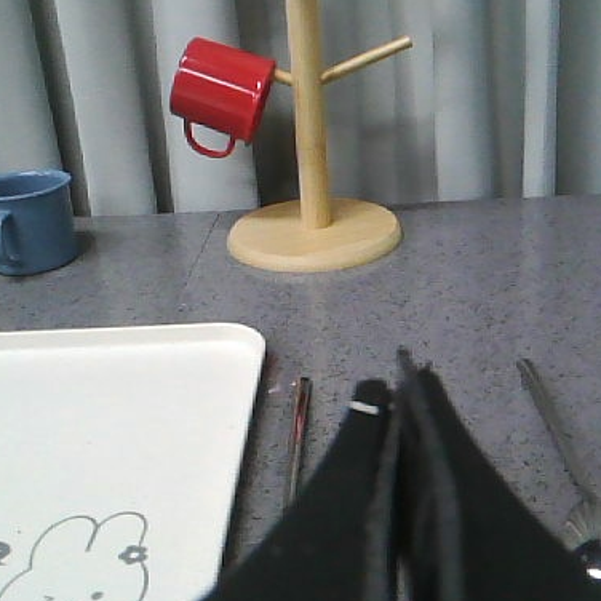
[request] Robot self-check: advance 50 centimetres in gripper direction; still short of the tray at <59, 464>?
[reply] No.
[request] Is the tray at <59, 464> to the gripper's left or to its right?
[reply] Left.
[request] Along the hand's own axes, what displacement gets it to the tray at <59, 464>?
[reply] 17.1 centimetres to the left; 18.6 centimetres down; 23.5 centimetres forward.
